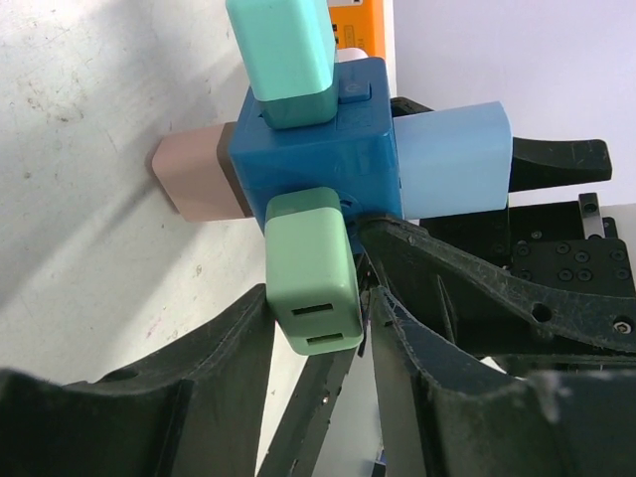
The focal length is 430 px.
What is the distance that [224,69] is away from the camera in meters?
0.241

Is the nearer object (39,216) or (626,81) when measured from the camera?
(39,216)

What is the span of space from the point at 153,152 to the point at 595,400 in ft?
0.653

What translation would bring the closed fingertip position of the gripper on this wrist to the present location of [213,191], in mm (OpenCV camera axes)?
(-48, -40, 44)

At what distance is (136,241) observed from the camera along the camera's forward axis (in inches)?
7.67

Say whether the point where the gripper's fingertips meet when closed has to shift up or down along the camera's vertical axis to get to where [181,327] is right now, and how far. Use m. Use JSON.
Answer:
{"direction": "down", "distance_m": 0.029}

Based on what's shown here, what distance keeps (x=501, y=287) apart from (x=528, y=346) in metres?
0.035

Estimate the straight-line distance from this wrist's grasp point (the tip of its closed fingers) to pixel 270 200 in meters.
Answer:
0.037

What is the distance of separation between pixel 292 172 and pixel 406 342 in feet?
0.267

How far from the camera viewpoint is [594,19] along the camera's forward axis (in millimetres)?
547

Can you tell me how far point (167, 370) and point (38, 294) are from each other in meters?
0.104

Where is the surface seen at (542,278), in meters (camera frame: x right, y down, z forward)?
(0.108, 0.019, 0.201)

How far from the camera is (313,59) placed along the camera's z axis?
0.132 m

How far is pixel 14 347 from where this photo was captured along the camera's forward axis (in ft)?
0.487

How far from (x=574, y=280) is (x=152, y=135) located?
0.674 ft

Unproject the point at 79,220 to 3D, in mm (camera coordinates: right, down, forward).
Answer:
(-90, -7, 167)

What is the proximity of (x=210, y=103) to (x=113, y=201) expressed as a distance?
8.1 centimetres

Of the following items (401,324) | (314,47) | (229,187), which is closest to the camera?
(401,324)

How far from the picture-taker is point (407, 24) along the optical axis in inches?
24.95

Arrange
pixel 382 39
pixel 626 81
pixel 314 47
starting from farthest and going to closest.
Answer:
pixel 626 81, pixel 382 39, pixel 314 47

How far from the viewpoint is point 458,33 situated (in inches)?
24.32

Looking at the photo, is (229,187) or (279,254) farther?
(229,187)

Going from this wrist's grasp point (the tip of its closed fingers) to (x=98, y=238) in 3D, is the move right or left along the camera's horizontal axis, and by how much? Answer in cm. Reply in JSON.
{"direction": "left", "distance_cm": 8.9}

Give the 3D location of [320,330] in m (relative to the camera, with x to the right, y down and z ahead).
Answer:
(0.001, 0.030, 0.139)

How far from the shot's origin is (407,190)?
169 mm

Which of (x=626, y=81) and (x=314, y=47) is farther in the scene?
(x=626, y=81)

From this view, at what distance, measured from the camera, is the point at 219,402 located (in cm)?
8.2
